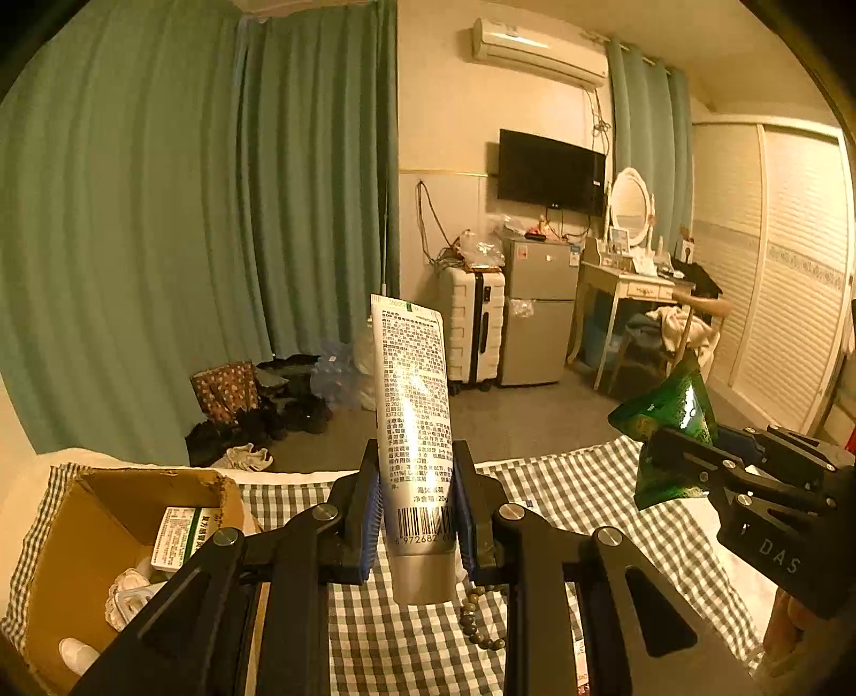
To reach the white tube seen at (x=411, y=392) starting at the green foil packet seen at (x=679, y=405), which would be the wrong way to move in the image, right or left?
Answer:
right
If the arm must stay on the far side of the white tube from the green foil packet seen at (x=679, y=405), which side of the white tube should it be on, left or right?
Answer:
left
